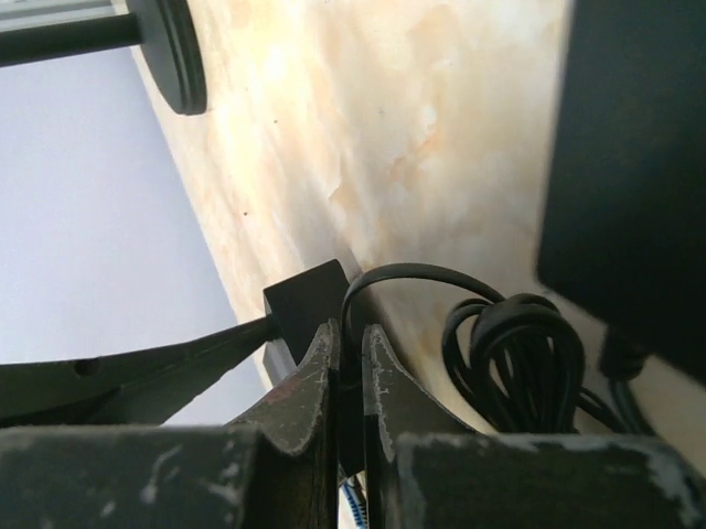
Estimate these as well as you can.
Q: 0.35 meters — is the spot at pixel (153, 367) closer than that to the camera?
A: Yes
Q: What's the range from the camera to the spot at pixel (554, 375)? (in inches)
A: About 3.4 inches from the camera.
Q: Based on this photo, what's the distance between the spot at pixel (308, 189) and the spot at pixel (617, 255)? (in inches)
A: I'd say 5.2 inches.
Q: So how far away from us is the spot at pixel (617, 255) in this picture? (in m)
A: It's 0.071 meters away.
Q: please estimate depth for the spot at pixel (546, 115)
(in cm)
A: Roughly 7.4 centimeters.
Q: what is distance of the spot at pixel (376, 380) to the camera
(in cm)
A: It's roughly 9.7 centimeters from the lens.
